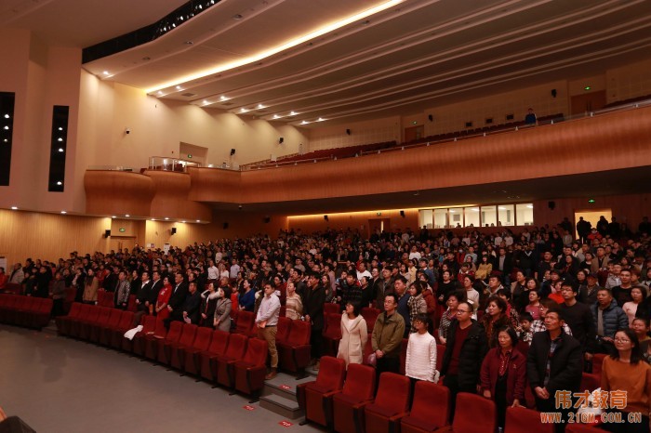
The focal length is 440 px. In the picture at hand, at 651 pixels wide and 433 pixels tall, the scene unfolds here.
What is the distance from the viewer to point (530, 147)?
1035 centimetres

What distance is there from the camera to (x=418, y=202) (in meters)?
15.2

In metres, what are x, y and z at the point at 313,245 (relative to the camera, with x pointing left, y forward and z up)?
(0.36, 13.67, -0.91)

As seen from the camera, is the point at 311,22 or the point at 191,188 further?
the point at 191,188

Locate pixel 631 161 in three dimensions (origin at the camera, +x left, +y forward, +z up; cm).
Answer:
(-629, 905, 114)

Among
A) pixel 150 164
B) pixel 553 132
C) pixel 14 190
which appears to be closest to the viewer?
pixel 553 132

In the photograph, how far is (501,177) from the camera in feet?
35.8

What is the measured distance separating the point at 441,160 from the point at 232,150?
32.4ft

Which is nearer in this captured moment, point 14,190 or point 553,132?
point 553,132

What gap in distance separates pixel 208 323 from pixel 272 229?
46.2 feet

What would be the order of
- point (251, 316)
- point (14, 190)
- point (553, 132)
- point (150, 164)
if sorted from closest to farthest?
point (251, 316), point (553, 132), point (14, 190), point (150, 164)

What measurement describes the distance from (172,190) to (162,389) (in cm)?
1086

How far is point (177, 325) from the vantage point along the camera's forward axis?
666 cm

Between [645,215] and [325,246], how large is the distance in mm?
8837

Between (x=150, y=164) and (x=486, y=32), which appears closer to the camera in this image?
(x=486, y=32)

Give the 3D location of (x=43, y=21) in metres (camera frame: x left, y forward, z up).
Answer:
(7.85, 12.27, 5.42)

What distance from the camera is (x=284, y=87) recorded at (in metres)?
15.6

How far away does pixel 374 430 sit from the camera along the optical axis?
377cm

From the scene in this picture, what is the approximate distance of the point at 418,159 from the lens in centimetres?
1236

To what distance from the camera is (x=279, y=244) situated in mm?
14281

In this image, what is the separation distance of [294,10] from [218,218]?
9978 mm

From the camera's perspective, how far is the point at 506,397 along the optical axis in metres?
3.28

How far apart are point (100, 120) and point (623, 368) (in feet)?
51.6
